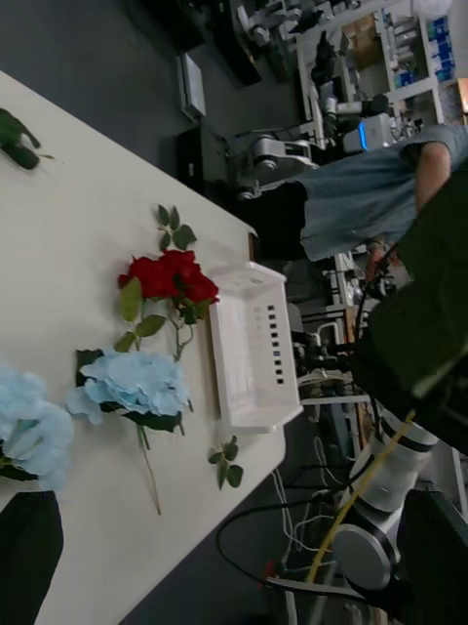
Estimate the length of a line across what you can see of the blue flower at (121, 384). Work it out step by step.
Real size ≈ 15.0 cm
Edges: (72, 390), (182, 378)
Size in pixels = √((182 − 72)² + (390 − 378)²) = 111 px
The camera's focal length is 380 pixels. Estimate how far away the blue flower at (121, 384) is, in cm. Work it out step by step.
Depth = focal length × real size / size in pixels = 380 × 15.0 / 111 = 51.4 cm
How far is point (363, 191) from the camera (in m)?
1.419
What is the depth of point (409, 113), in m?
5.361
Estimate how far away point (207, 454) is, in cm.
77.7
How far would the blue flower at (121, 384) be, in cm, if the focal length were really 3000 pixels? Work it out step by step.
Depth = focal length × real size / size in pixels = 3000 × 15.0 / 111 = 405.4 cm
